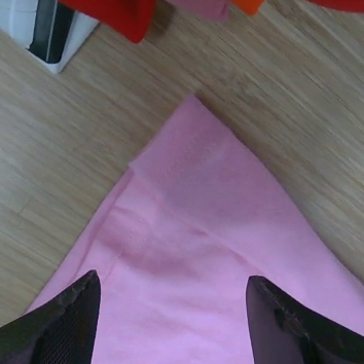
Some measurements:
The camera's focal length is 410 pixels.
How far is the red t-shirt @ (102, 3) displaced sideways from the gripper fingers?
In the left-right direction, the red t-shirt @ (102, 3) is displaced from the claw by 1.0 in to the left.
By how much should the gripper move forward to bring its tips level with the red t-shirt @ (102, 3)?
The remaining forward travel before the fingers are even with the red t-shirt @ (102, 3) is 2.7 in.
